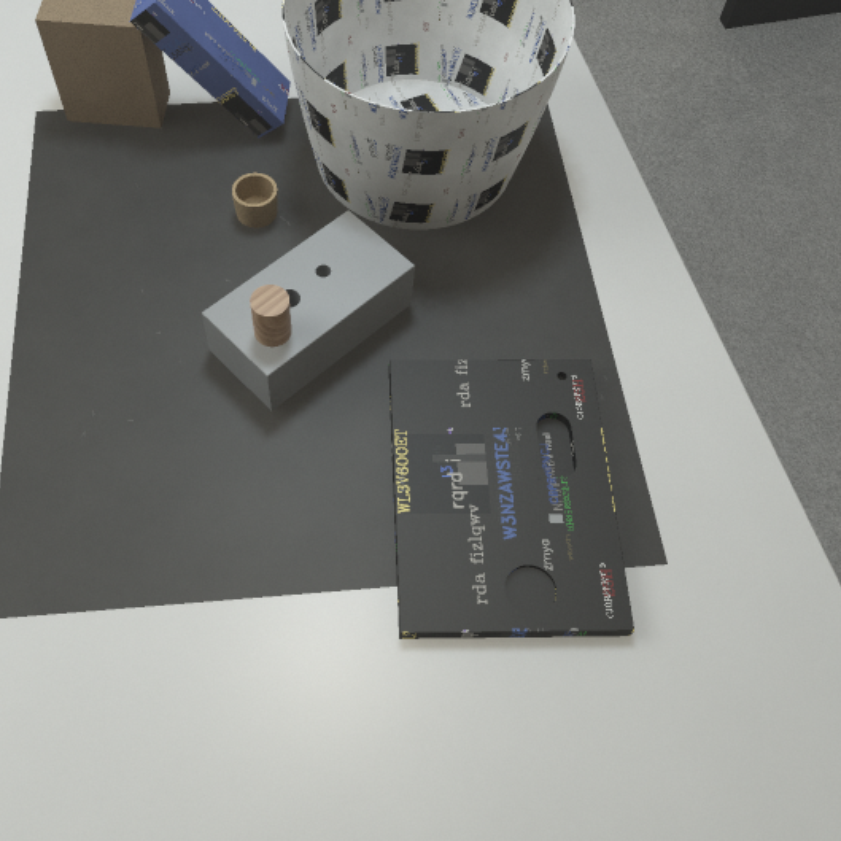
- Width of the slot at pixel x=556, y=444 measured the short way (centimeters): 2.4
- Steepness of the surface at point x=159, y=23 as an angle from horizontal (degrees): 90
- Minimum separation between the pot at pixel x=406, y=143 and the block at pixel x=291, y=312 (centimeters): 2.6
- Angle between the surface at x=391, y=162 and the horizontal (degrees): 82
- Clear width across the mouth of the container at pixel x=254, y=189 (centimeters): 3.0
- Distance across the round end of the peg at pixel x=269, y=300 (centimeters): 2.6
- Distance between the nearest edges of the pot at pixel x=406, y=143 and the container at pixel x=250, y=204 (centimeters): 3.9
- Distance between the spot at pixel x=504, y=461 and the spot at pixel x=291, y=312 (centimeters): 17.9
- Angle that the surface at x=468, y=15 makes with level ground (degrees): 81
